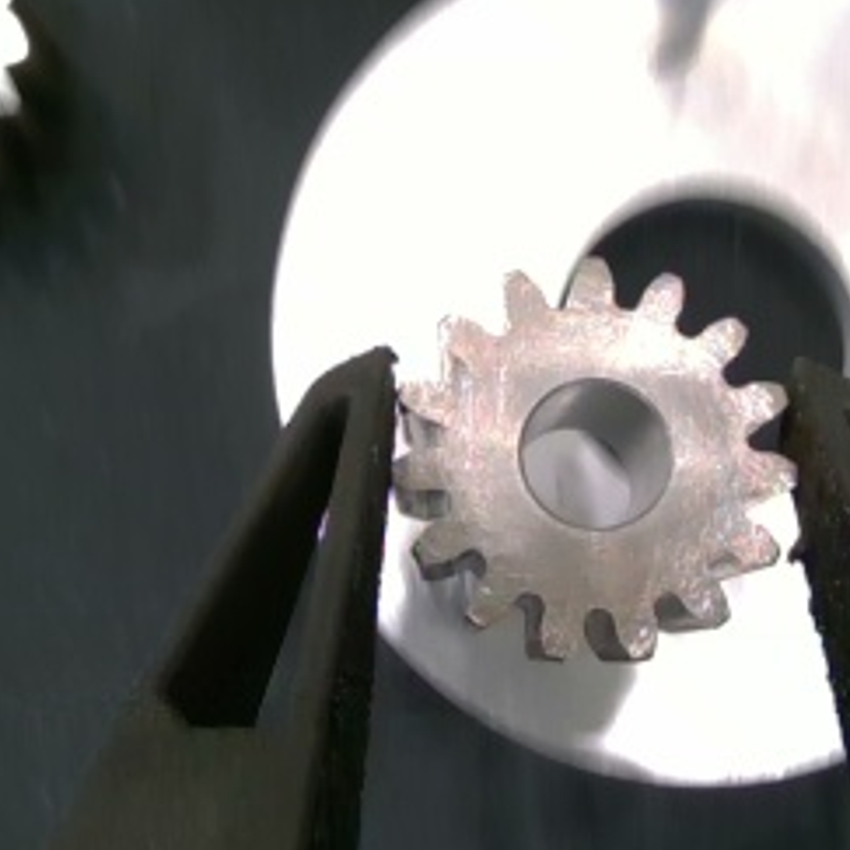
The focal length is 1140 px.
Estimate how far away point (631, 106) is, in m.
0.18
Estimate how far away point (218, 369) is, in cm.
18.1
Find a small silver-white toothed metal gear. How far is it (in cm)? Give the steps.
Pixel: (606, 571)
Edges: (415, 451), (792, 468)
Apparent size = sqrt((792 - 415)**2 + (468 - 451)**2) = 377 px
Physical size ~ 3.8 cm
Depth = focal length * physical size / apparent size = 1140 * 3.8 / 377 = 11.5 cm
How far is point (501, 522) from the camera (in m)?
0.11
